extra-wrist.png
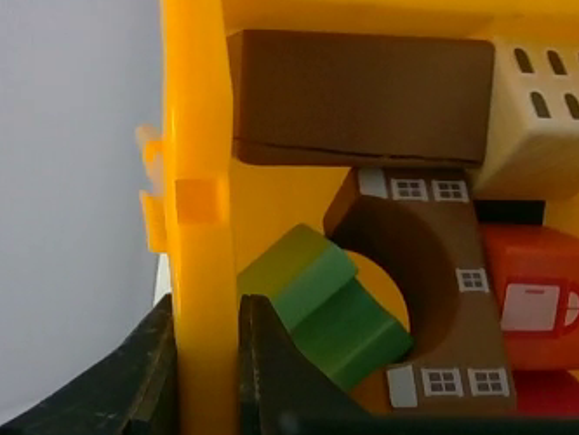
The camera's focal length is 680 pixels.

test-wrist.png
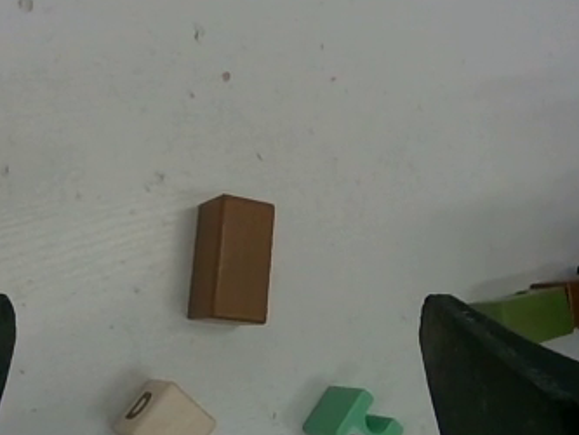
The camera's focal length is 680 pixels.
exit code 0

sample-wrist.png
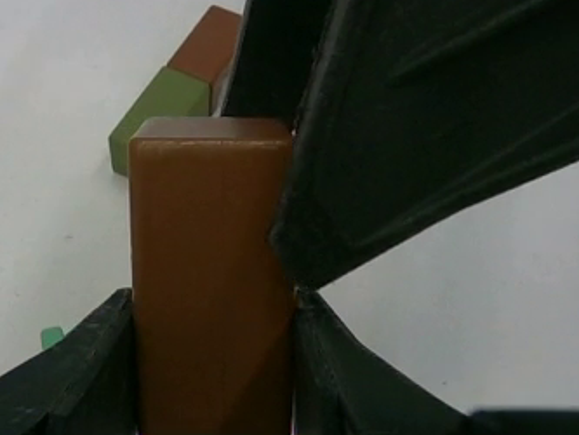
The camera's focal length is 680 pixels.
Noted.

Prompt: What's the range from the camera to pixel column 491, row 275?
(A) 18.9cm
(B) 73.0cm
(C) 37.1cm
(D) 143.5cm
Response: (C) 37.1cm

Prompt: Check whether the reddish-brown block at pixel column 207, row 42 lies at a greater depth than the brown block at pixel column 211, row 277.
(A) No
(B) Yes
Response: (B) Yes

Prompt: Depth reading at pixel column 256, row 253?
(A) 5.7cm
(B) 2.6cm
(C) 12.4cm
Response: (C) 12.4cm

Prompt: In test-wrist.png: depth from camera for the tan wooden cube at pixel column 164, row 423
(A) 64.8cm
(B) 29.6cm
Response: (B) 29.6cm

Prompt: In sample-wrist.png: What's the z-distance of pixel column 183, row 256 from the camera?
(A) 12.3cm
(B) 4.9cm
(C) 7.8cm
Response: (A) 12.3cm

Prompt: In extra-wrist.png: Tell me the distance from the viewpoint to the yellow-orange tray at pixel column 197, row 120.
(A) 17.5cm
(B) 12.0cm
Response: (B) 12.0cm

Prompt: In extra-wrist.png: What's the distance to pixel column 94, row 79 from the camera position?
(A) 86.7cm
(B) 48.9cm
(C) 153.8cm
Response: (B) 48.9cm

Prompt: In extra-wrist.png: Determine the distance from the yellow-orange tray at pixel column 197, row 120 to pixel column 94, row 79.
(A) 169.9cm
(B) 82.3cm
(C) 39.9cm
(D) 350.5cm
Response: (C) 39.9cm

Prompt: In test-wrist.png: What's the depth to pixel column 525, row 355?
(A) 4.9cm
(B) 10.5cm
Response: (B) 10.5cm

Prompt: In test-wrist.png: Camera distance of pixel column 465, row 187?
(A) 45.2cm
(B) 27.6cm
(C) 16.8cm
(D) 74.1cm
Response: (A) 45.2cm

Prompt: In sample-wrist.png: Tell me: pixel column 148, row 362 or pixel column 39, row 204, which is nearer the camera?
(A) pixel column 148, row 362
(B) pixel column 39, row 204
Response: (A) pixel column 148, row 362

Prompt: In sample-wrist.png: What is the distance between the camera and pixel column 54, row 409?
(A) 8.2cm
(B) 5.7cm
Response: (A) 8.2cm

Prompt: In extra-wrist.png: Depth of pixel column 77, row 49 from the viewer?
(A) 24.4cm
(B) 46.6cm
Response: (B) 46.6cm

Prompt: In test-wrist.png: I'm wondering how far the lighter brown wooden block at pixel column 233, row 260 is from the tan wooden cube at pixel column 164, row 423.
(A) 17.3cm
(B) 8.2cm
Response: (B) 8.2cm

